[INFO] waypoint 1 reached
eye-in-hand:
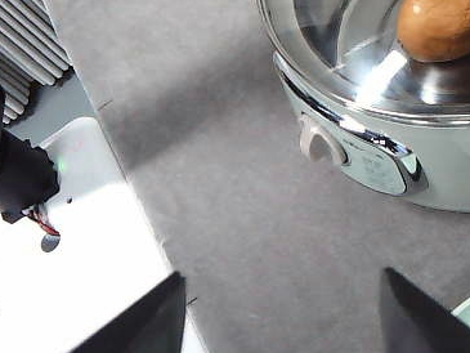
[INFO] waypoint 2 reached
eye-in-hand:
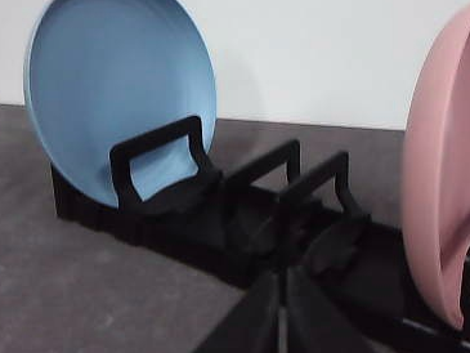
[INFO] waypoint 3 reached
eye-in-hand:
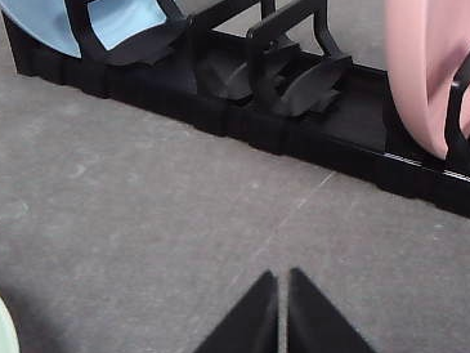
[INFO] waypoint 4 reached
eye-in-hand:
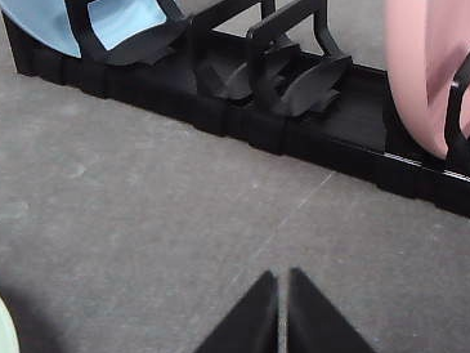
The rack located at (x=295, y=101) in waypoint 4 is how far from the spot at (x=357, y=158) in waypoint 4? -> roughly 2.7 inches
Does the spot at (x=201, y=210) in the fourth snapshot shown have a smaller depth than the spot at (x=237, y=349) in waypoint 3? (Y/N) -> N
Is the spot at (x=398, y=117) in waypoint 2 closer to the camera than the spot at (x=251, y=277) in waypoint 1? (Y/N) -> N
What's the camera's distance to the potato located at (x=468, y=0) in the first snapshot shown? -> roughly 13.0 inches
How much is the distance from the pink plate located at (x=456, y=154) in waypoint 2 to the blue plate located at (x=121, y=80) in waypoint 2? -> roughly 11.4 inches
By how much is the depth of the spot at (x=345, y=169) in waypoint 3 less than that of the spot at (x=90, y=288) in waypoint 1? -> 5.1 inches
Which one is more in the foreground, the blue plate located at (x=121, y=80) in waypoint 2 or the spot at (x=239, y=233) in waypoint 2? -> the spot at (x=239, y=233) in waypoint 2
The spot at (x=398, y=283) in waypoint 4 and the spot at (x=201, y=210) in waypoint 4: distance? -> roughly 4.5 inches
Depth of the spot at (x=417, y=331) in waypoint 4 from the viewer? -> roughly 10.1 inches
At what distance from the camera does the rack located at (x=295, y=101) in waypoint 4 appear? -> roughly 15.3 inches
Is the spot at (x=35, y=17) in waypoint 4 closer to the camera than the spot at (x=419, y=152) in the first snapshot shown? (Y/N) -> N
